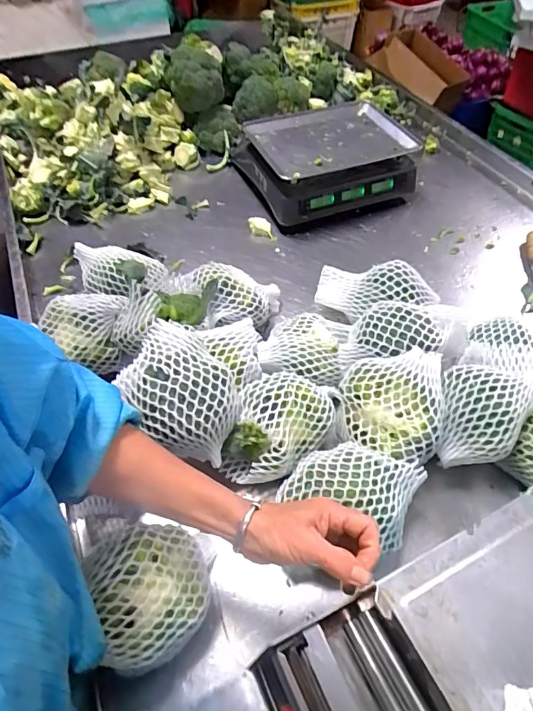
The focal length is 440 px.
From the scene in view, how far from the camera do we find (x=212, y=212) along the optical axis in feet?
3.169

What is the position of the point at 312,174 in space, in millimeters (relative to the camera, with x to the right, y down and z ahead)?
(92, -356, 874)

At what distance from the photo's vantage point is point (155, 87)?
40.93 inches

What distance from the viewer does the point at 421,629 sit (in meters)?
0.350

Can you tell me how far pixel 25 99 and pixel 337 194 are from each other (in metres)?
0.831

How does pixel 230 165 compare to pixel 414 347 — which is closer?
pixel 414 347

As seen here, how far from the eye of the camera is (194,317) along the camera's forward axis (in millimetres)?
651

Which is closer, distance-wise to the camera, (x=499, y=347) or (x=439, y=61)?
(x=499, y=347)

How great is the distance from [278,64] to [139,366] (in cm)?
102.6

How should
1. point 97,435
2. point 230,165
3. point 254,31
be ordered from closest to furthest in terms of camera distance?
1. point 97,435
2. point 230,165
3. point 254,31

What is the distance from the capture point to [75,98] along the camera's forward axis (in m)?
1.042

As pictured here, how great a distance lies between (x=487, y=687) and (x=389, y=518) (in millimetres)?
180

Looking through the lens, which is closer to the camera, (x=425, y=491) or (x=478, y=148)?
(x=425, y=491)

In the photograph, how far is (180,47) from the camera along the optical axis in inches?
39.32

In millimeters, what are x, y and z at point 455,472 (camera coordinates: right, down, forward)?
(263, 163, 618)

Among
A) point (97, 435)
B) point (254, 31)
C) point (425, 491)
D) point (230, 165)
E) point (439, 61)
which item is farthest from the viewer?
point (439, 61)

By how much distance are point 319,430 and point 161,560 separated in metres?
0.246

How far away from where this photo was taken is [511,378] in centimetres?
56.3

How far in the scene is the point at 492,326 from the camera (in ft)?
2.161

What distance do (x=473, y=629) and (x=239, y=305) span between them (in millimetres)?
480

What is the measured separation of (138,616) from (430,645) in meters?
0.258

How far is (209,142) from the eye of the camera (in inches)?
42.18

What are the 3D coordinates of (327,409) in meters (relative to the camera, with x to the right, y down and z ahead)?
(0.080, 0.072, 0.583)
